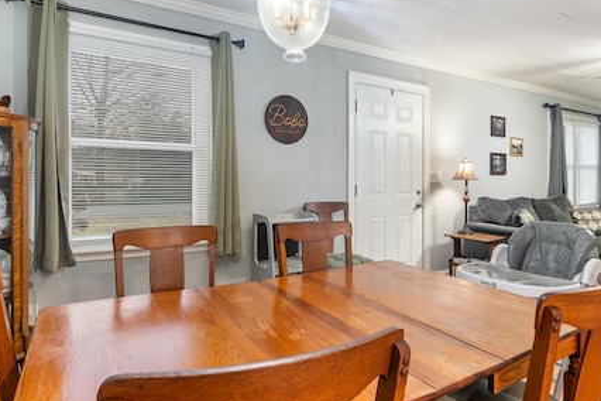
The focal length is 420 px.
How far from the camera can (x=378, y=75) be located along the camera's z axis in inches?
167

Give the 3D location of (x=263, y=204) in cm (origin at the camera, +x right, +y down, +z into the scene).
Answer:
(-31, 3, 360)

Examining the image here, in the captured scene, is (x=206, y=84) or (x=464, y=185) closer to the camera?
(x=206, y=84)

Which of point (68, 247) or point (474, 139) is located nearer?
point (68, 247)

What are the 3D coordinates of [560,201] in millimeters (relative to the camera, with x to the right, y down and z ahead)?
(3529, 8, 5365)

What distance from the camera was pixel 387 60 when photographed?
431cm

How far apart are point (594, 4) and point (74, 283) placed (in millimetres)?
4286

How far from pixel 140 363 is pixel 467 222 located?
456 cm

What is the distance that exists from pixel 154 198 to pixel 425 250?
300 cm

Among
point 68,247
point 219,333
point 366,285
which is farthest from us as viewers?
point 68,247

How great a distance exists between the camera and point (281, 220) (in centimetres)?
338

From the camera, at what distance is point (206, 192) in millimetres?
3363

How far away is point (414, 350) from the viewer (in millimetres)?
1110

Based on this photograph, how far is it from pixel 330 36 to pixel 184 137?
1.69 meters

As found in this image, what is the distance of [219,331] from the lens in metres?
1.30

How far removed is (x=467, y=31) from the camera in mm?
3651

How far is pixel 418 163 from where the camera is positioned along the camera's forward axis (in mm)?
4599

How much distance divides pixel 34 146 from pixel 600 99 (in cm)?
769

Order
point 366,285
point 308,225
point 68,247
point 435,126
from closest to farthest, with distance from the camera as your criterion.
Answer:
1. point 366,285
2. point 308,225
3. point 68,247
4. point 435,126

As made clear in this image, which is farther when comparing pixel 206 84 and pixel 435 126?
pixel 435 126

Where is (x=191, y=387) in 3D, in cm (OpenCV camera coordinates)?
(-13, 22, 50)

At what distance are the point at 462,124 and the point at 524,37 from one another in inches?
54.2

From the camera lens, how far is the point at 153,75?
3.13 m
